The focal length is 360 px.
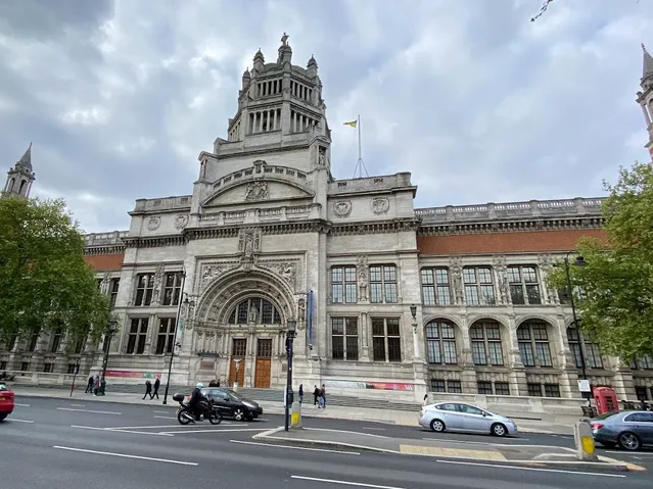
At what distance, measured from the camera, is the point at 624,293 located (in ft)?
59.0

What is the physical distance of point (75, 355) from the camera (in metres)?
36.9

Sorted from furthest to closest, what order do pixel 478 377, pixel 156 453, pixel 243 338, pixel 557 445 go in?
1. pixel 243 338
2. pixel 478 377
3. pixel 557 445
4. pixel 156 453

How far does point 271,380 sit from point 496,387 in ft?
58.9

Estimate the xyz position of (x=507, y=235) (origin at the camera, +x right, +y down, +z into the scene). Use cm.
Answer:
(1581, -82, 3103)

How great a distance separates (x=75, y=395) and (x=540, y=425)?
100ft

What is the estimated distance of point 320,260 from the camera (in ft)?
105

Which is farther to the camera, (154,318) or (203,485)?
(154,318)

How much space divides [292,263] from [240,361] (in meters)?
9.70

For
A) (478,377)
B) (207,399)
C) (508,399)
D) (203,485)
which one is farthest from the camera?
(478,377)

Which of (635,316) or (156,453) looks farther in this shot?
(635,316)

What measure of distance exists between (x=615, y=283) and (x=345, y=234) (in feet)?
66.0

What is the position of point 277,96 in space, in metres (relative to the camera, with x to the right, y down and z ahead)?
(-6.25, -19.10, 47.10)

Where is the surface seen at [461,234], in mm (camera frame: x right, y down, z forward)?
(12097, -927, 31990)

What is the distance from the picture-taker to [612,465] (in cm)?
928

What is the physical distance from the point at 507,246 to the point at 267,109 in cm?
3294

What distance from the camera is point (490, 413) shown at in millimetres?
16048

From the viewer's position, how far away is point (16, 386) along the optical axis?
31731 mm

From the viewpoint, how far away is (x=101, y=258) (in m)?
41.7

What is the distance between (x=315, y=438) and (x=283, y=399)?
15.4m

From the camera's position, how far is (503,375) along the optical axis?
27.5 m

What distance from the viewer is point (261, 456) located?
9.55 metres

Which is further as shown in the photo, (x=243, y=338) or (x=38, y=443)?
(x=243, y=338)
